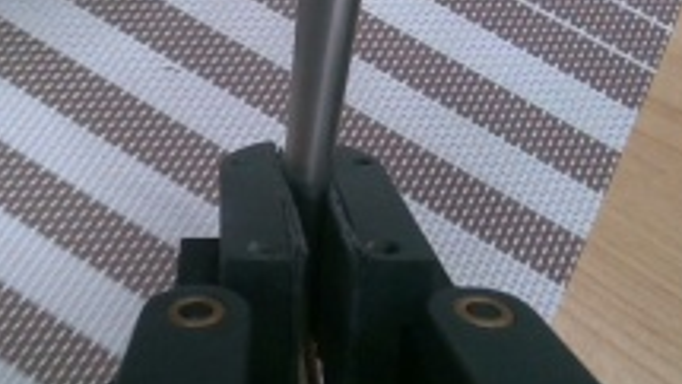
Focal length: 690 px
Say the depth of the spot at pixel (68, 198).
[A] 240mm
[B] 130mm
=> B
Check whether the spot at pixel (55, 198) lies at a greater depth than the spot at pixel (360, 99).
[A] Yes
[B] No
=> B
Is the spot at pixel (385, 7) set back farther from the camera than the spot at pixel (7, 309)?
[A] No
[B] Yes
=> B
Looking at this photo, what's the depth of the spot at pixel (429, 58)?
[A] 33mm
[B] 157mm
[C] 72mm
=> B
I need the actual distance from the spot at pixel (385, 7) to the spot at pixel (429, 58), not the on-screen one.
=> 15mm.
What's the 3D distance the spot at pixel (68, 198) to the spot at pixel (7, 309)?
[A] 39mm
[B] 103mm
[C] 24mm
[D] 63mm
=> C
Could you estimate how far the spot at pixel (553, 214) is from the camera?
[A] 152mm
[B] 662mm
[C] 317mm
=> A
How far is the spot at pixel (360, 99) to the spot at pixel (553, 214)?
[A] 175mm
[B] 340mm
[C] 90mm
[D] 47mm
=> D
